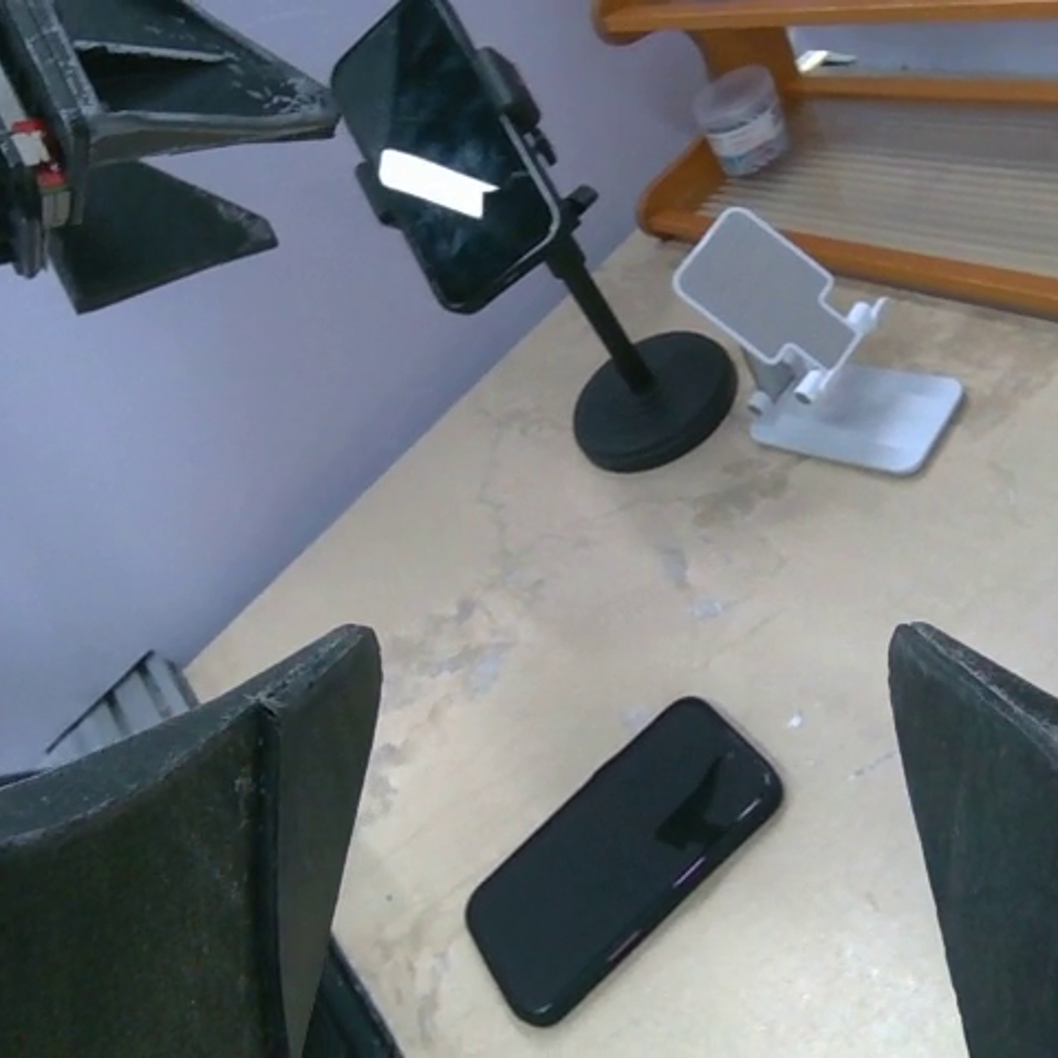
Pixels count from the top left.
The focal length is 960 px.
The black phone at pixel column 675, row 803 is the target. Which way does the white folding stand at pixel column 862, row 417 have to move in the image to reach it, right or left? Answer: left
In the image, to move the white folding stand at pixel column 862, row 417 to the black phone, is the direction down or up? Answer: down
